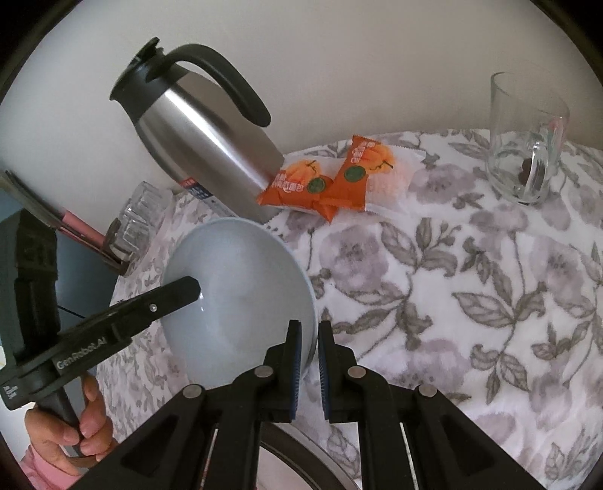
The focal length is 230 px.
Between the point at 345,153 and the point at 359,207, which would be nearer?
the point at 359,207

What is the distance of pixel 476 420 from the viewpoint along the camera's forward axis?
110 millimetres

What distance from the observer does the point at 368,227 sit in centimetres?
22.7

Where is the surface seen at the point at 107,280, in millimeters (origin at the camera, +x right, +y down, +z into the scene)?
(-1273, 94, 1074)

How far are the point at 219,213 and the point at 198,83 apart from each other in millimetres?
175

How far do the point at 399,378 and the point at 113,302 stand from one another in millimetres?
748

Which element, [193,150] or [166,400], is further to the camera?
[166,400]

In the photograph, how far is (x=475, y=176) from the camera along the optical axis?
18.9 centimetres

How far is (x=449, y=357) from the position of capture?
5.71 inches

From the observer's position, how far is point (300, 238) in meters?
0.264

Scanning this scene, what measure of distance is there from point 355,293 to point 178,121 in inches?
9.77

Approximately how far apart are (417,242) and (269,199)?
0.172m

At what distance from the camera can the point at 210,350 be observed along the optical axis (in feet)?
0.495

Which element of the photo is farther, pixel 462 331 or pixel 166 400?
pixel 166 400

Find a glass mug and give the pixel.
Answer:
(528, 140)

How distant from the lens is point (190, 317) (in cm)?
15.6

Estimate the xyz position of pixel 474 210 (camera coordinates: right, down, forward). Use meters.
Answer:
(0.164, -0.054, 0.178)

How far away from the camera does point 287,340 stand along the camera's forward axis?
98mm
